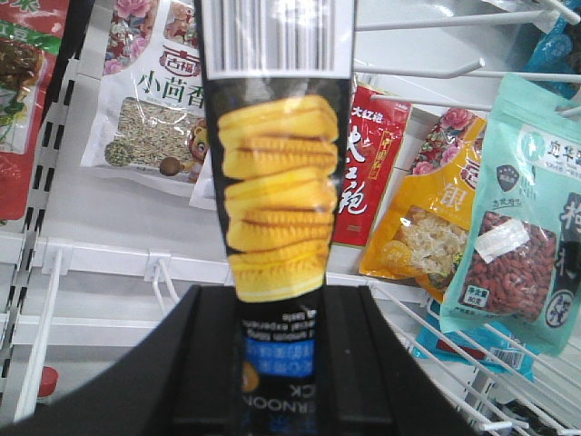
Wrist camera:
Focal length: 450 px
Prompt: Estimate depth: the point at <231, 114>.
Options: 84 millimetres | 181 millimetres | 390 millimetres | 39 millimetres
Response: 84 millimetres

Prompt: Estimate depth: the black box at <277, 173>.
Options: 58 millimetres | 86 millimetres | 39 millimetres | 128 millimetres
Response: 86 millimetres

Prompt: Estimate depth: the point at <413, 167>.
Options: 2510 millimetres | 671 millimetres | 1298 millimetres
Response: 671 millimetres

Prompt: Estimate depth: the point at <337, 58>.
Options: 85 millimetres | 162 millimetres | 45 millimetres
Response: 85 millimetres

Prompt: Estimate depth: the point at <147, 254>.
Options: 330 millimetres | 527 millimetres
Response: 527 millimetres

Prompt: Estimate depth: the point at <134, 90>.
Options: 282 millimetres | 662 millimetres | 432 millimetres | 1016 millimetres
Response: 432 millimetres

